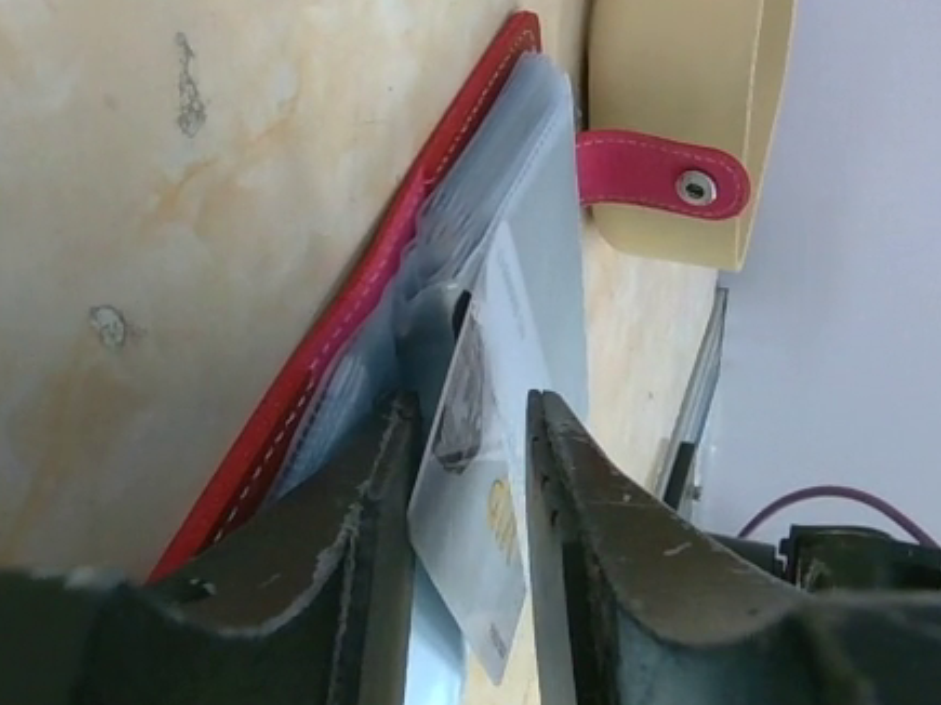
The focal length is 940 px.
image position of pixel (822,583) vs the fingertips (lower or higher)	Lower.
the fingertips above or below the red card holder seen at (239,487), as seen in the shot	Above.
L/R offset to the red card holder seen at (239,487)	Left: 27 millimetres.
